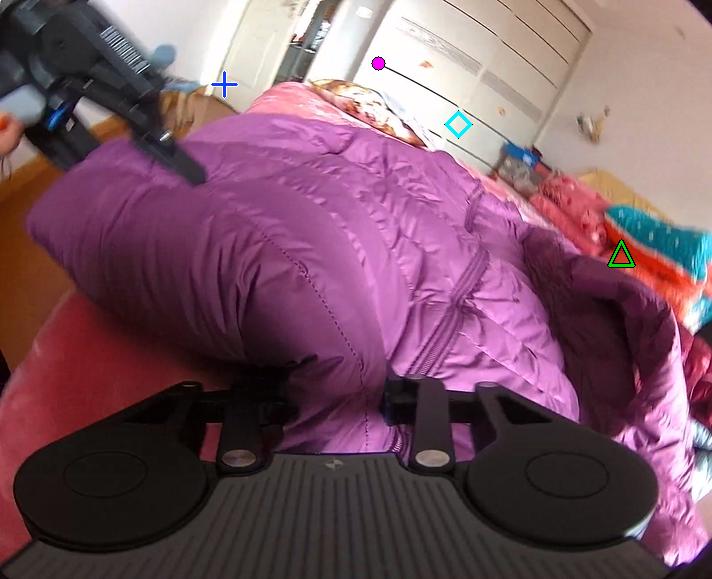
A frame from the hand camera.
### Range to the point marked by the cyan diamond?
222 centimeters

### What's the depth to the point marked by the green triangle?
108 centimeters

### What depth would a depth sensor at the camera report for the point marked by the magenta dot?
187 centimeters

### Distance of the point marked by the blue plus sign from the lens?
208 centimeters

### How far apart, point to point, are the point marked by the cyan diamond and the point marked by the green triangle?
166 centimeters

